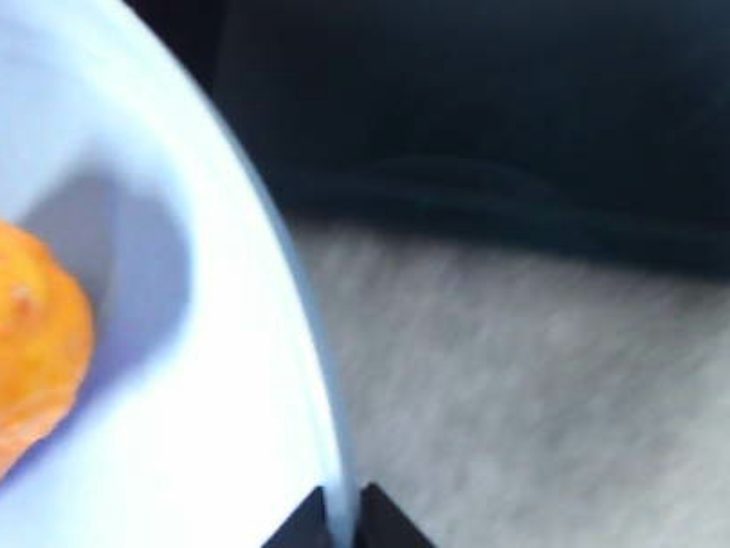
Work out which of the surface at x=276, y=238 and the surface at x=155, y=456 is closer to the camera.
surface at x=276, y=238
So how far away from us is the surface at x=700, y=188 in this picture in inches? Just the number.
7.3
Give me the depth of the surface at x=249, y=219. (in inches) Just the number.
4.0
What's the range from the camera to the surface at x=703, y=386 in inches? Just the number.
7.3
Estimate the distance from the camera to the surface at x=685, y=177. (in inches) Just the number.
7.3
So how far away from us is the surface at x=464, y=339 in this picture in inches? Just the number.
8.4
